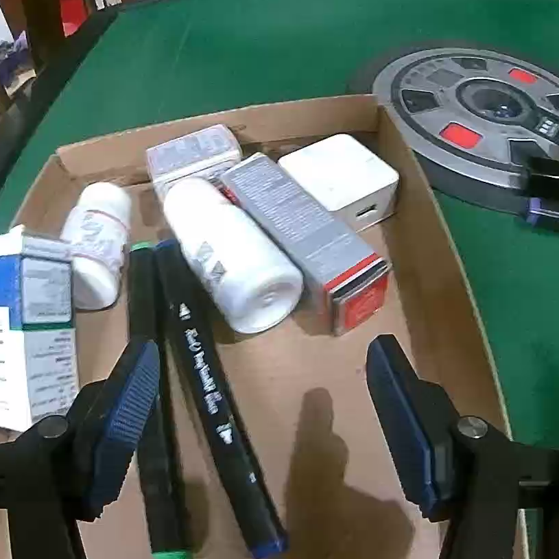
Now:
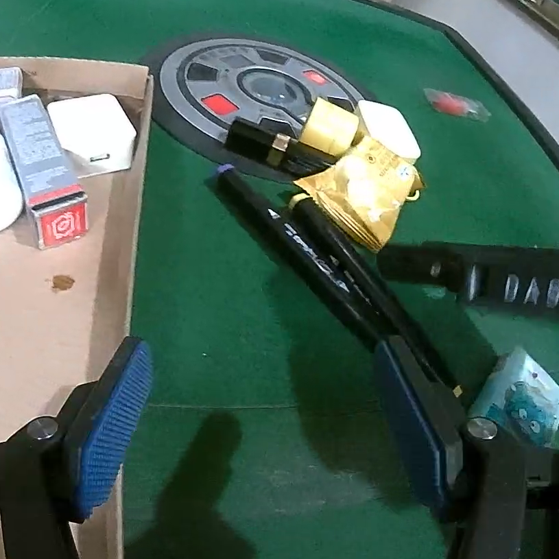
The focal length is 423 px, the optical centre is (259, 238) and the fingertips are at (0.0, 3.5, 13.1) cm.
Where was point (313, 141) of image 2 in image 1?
out of view
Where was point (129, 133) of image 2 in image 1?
[391, 176]
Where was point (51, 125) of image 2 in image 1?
[298, 185]
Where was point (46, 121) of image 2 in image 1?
[291, 181]
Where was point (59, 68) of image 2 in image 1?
[266, 116]
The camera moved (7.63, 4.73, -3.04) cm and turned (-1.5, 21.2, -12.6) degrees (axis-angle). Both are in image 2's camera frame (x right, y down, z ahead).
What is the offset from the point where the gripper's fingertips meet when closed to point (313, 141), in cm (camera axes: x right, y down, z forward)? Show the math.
Same point in image 1: out of view, so can't triangulate
Depth by eye ≈ 27.5 cm
Right of the camera = (x - centre x) × depth / focal length = (313 - 259) × 27.5 / 423 = 3.5 cm
Down from the camera = (y - centre y) × depth / focal length = (141 - 238) × 27.5 / 423 = -6.3 cm
Offset = (right, down, depth) - fingertips = (3.5, -6.3, 27.5) - (0.0, 3.5, 13.1) = (3.5, -9.8, 14.4) cm
Would closing now pinch that exact spot? no
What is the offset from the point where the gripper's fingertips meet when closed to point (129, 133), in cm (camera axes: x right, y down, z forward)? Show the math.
Same point in image 1: (391, 176)
Lens distortion: too large to triangulate
Depth by eye ≈ 22.8 cm
Right of the camera ≈ -7.4 cm
Down from the camera ≈ -6.0 cm
Offset = (right, down, depth) - fingertips = (-7.4, -6.0, 22.8) - (0.0, 3.5, 13.1) = (-7.4, -9.5, 9.7) cm
Would closing now pinch that exact spot? no
